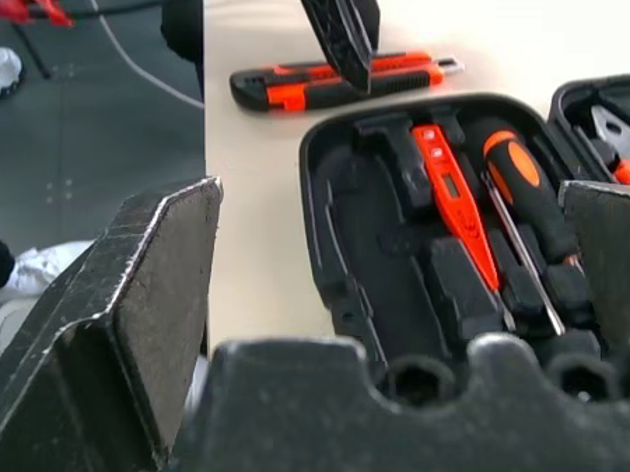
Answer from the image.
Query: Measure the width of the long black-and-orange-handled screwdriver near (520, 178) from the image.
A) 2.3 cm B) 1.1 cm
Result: A
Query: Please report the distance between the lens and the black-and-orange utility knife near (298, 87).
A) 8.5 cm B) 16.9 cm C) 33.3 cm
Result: C
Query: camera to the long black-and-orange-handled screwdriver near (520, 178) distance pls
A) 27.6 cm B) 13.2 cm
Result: A
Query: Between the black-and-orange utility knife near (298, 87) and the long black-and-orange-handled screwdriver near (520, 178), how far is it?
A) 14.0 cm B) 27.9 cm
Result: A
